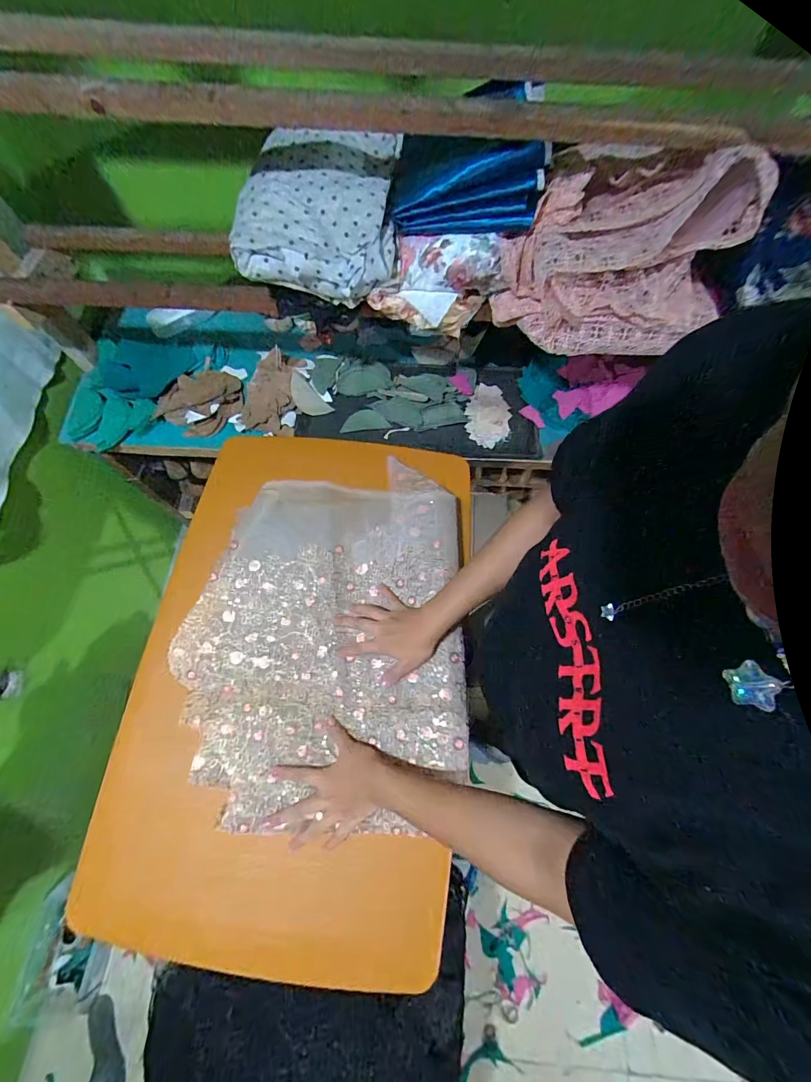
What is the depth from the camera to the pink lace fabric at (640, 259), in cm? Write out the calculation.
Edges: (493, 322), (775, 163)
Real span across the view ≈ 45.2 cm
Span in pixels = √((775 - 493)² + (322 - 163)²) = 324 px
Focal length ≈ 390 px
Distance = focal length × real span / span in pixels = 390 × 45.2 / 324 = 54.4 cm
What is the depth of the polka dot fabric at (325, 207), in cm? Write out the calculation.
Edges: (336, 131), (336, 306)
Real span across the view ≈ 25.0 cm
Span in pixels = 306 - 131 = 175 px
Distance = focal length × real span / span in pixels = 390 × 25.0 / 175 = 55.7 cm
